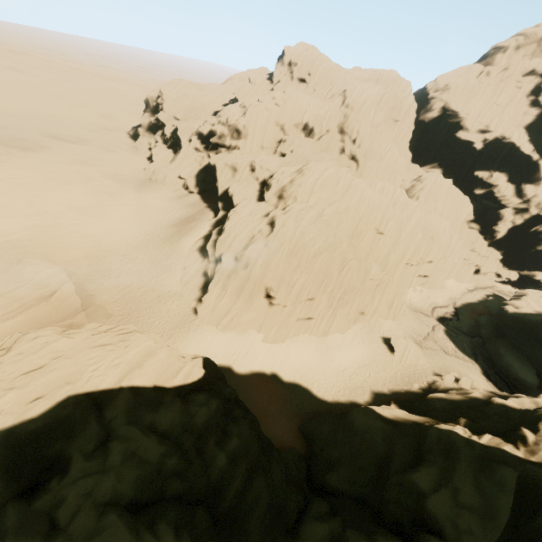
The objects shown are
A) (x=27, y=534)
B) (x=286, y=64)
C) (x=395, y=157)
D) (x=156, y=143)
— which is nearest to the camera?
(x=27, y=534)

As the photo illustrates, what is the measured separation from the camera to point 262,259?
91.4ft

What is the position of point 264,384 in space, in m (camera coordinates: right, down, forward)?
(-0.60, 10.67, 25.92)

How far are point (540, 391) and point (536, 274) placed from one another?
2848 centimetres

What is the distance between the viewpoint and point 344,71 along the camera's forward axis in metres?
53.4

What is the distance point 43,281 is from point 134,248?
42.5 feet

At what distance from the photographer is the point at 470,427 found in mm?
20568

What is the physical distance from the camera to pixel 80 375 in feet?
36.5

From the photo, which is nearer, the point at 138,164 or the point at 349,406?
the point at 349,406

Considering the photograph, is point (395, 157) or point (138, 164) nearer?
point (395, 157)

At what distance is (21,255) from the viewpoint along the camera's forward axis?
22.4 m

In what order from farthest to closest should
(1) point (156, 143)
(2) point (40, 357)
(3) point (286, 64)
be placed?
(1) point (156, 143), (3) point (286, 64), (2) point (40, 357)

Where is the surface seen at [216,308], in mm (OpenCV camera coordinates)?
(-5448, 3741, 27473)

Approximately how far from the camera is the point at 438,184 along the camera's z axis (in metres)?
49.5

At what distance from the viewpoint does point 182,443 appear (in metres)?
11.3

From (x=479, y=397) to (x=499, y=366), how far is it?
43.4ft

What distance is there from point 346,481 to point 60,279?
26732mm

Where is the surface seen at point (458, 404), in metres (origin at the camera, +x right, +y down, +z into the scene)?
(17.03, 12.12, 24.89)

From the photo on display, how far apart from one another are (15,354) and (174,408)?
6657mm

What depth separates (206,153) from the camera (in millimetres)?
52733

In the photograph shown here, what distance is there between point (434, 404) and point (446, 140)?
53.1 metres

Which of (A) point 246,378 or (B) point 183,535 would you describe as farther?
(A) point 246,378

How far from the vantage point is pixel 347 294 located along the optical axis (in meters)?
32.3
